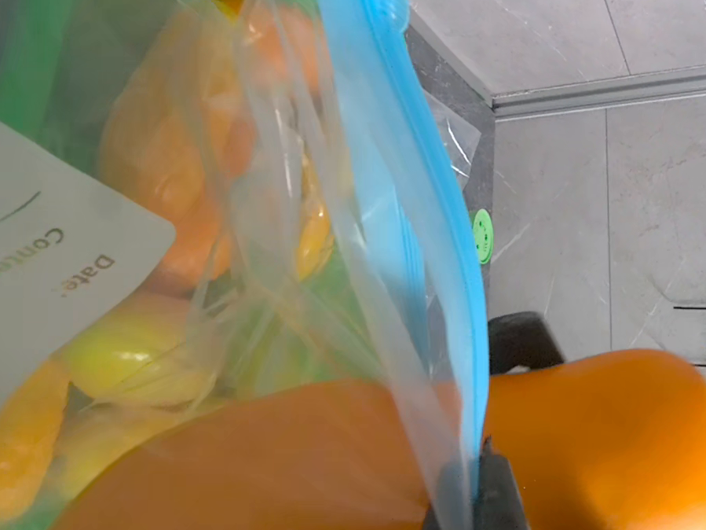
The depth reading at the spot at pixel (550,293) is 84.5 centimetres.
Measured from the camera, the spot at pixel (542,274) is 85.7 centimetres away.
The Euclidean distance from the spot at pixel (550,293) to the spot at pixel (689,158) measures 30.3 centimetres.
